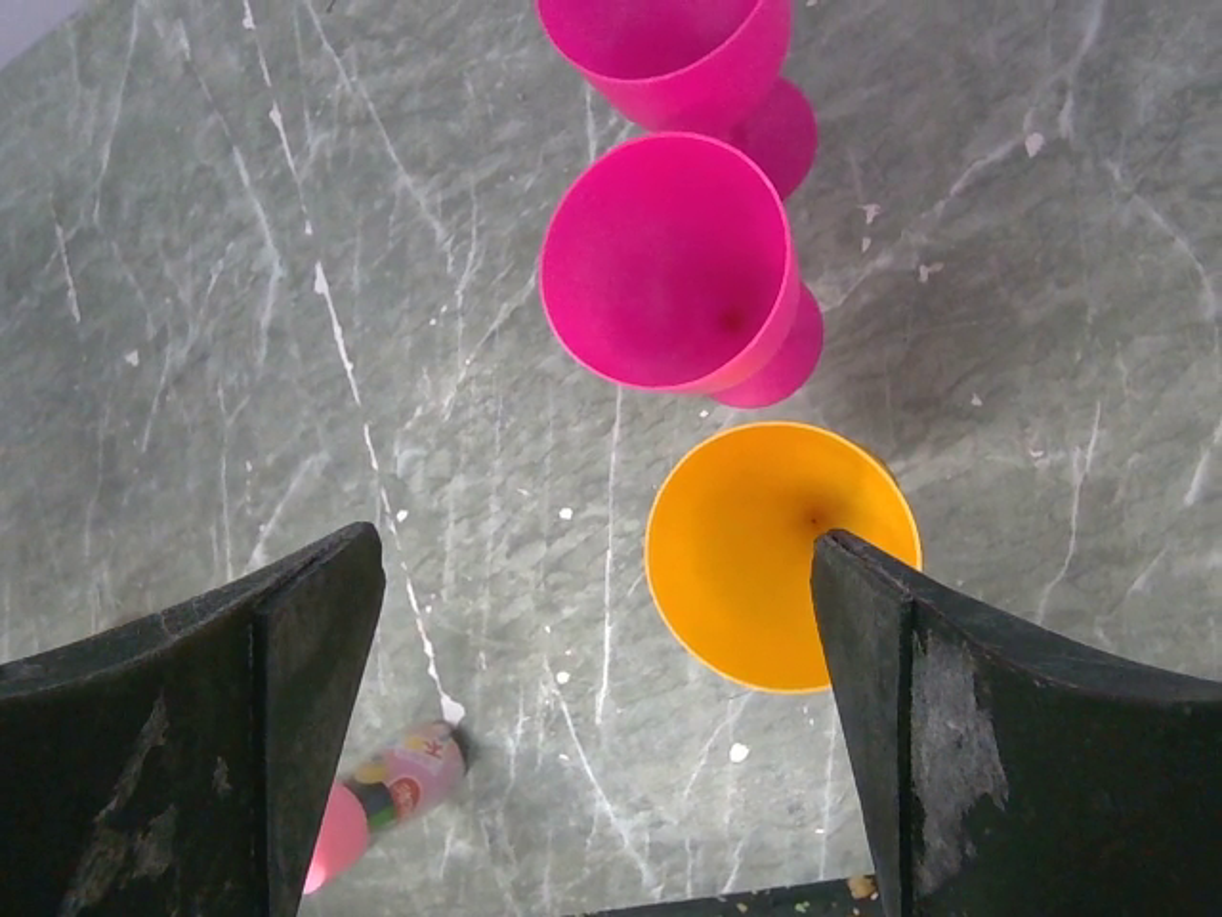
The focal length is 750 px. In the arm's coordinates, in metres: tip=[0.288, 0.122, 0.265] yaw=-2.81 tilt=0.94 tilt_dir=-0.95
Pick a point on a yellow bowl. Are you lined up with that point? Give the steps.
Yellow bowl: at (739, 514)
Spot straight below the gripper: (747, 502)
Gap right in the image ≈ -0.004 m
Gap up in the image ≈ -0.005 m
Image right, in the arm's axes = (cos(yaw), sin(yaw)) = (cos(-2.81), sin(-2.81)) = (-0.946, -0.326)
Image up, in the arm's axes = (-sin(yaw), cos(yaw)) = (0.326, -0.946)
Move = gap right · image right + gap up · image up = -0.004 · (-0.946, -0.326) + (-0.005) · (0.326, -0.946) = (0.002, 0.006) m
New position = tip + move = (0.288, 0.122) + (0.002, 0.006) = (0.290, 0.128) m
Length of the move = √(0.002² + 0.006²) = 0.006 m
Lined up (within 0.02 m)? 0.006 < 0.02, so yes
